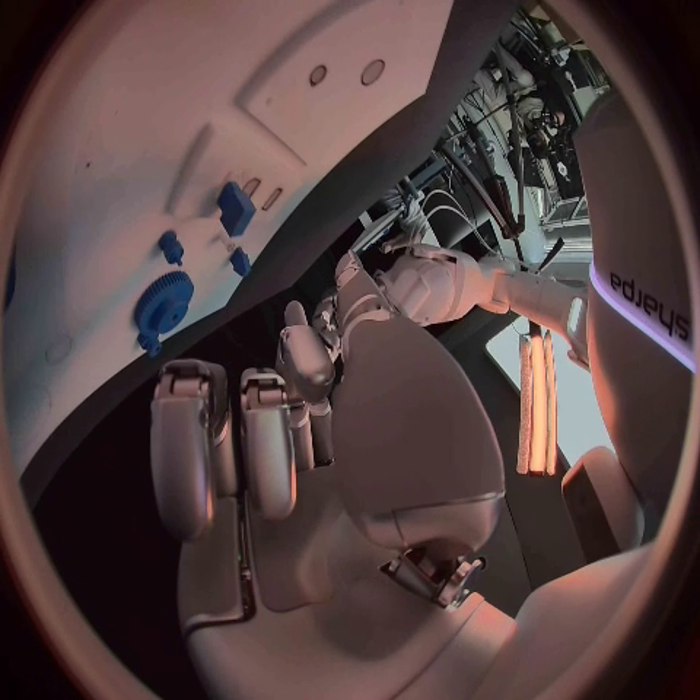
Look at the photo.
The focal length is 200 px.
Tell me how far it is between the surface at <242, 206> and the surface at <172, 289>. (in cm) Answer in JSON. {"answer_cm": 9.2}
Tell me the distance from the viewpoint to the surface at <172, 289>. (in cm) Answer in JSON. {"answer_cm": 12.3}
The surface at <193, 231> — depth? (in cm) Answer in JSON. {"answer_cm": 11.2}
Please report the distance between the lens and the surface at <407, 136>. (in cm) Answer in JSON. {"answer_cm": 24.1}
